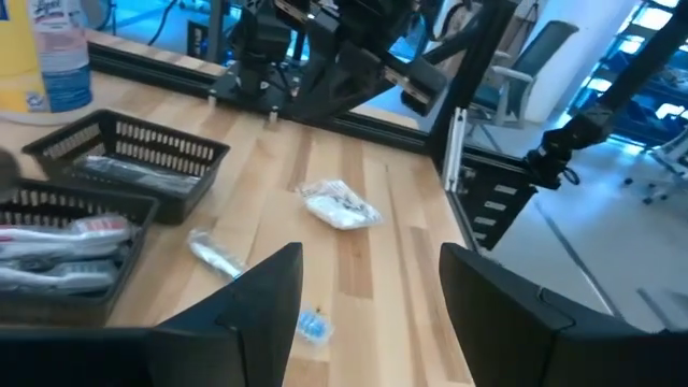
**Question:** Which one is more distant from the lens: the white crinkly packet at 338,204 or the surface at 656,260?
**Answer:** surface at 656,260

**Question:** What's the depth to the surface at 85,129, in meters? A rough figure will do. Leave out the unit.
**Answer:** 0.38

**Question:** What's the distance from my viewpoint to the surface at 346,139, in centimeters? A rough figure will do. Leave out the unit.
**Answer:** 65

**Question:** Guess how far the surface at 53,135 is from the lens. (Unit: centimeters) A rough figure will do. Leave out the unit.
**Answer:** 34

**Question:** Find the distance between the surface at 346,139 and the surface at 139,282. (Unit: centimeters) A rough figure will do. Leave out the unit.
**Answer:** 43

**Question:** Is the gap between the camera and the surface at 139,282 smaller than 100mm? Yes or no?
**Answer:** no

